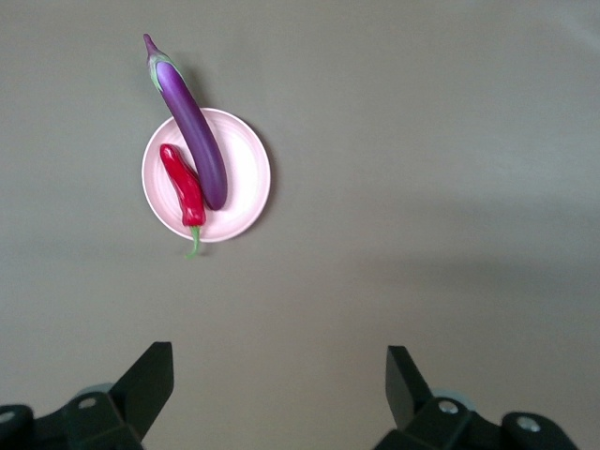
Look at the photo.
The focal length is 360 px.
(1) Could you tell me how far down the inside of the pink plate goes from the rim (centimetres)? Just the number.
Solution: 2.0
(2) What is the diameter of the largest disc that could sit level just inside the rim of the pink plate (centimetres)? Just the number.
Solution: 18.8
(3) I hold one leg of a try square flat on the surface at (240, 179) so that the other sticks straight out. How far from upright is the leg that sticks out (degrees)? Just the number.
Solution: 4
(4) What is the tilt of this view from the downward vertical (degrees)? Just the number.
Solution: 9
